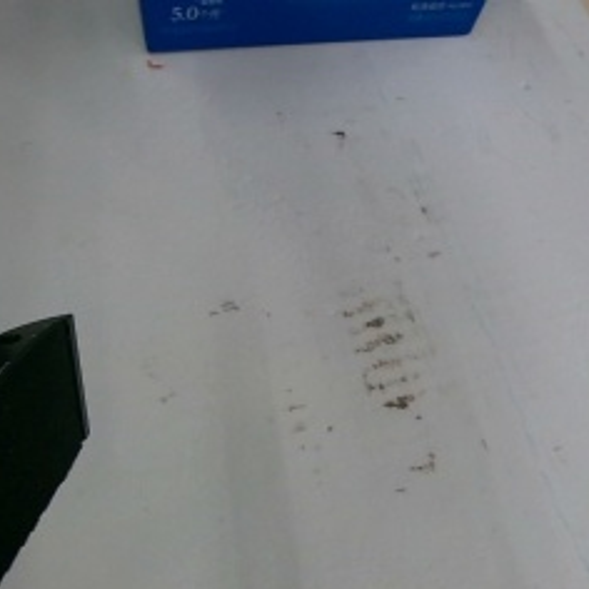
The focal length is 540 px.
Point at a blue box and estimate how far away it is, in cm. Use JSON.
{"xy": [303, 26], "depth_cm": 37.7}
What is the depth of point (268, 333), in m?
0.291
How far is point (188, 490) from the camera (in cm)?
25.3
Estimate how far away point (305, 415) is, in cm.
27.4
